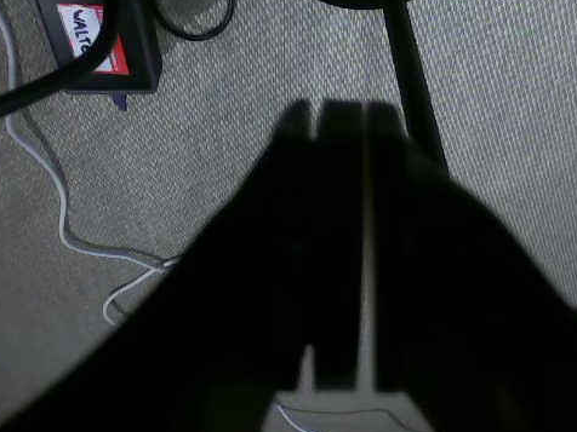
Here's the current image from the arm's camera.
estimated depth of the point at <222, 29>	0.389 m
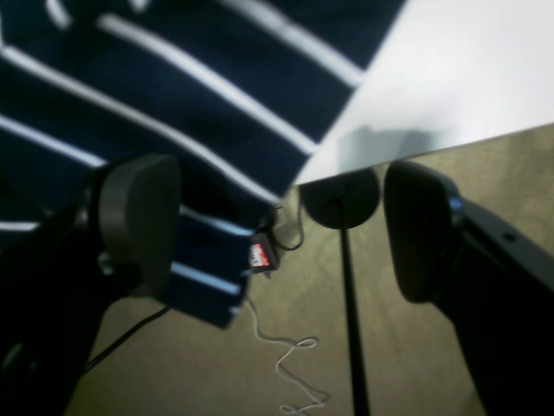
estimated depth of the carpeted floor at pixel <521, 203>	0.798 m
